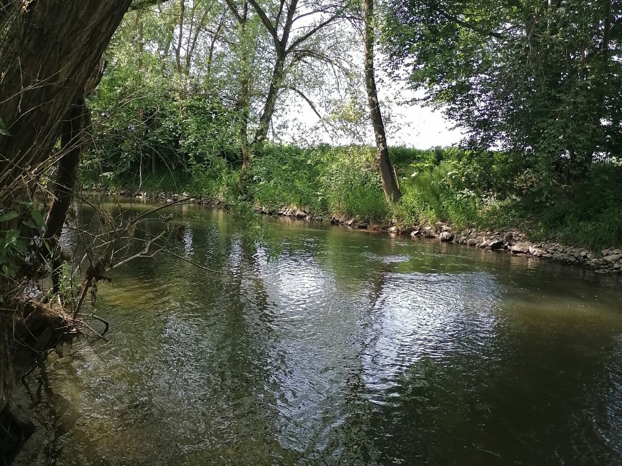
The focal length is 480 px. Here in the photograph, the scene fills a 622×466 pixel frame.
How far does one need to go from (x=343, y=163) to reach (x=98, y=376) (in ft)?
51.4

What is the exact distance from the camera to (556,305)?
7453mm

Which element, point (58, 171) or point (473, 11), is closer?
point (58, 171)

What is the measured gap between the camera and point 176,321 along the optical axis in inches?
224

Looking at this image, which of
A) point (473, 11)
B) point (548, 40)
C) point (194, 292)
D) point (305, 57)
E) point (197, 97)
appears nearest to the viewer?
point (197, 97)

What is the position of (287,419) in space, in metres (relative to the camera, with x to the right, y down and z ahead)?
(-0.18, 1.43, 3.68)

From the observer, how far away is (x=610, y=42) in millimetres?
11734

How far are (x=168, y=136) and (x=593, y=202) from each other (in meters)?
11.0

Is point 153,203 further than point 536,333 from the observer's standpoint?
Yes

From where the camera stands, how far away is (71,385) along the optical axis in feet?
13.0

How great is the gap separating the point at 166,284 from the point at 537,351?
5152mm

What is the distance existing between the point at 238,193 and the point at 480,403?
311 centimetres

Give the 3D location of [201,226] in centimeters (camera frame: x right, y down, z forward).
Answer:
(-317, -18, 1398)

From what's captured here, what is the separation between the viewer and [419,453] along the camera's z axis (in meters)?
3.31

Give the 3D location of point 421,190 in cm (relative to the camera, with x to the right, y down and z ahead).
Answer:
(393, -152, 1717)

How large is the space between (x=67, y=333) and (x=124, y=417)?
2.67 ft

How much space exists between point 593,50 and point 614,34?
1.01m

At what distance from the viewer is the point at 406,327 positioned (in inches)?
239

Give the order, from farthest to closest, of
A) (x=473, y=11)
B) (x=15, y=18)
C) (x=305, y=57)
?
(x=305, y=57) > (x=473, y=11) > (x=15, y=18)

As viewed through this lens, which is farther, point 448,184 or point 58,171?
point 448,184

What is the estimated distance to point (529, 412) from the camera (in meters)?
3.96

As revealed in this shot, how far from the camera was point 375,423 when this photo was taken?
12.1ft

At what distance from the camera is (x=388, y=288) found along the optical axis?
8.01 m
